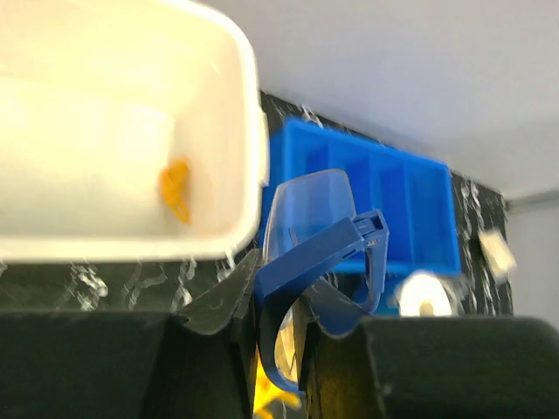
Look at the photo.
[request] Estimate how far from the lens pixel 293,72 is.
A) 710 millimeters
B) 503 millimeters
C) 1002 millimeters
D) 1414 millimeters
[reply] B
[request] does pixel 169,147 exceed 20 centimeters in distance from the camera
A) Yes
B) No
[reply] A
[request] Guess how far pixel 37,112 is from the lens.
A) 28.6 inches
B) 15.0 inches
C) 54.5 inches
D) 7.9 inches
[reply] B
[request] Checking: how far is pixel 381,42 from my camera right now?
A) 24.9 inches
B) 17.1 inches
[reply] B
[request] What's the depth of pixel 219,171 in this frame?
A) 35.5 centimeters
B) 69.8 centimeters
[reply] A
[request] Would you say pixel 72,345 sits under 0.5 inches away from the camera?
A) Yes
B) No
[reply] B
